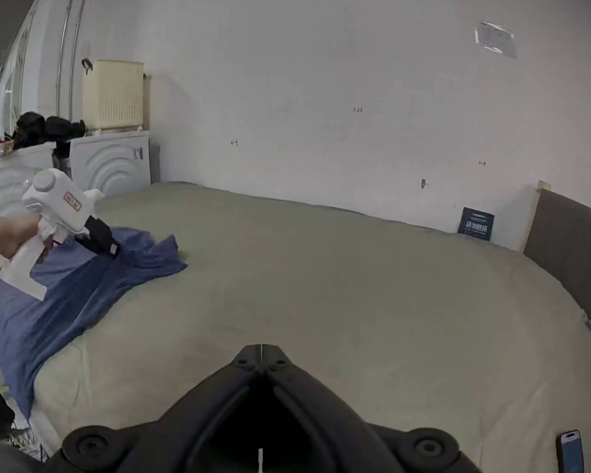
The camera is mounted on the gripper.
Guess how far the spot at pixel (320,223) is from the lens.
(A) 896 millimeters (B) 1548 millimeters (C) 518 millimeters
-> (A)
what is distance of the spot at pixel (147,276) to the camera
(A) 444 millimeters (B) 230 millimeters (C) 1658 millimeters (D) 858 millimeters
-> (A)
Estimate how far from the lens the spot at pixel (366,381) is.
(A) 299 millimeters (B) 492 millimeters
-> (A)
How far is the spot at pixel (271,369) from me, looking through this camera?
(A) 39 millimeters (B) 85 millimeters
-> (B)
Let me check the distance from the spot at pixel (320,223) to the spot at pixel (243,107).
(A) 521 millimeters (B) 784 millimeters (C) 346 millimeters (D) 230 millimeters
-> (B)
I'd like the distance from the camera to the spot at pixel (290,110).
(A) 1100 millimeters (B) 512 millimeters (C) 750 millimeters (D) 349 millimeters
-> (A)
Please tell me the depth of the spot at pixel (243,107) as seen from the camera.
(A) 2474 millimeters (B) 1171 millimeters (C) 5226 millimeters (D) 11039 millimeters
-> (B)
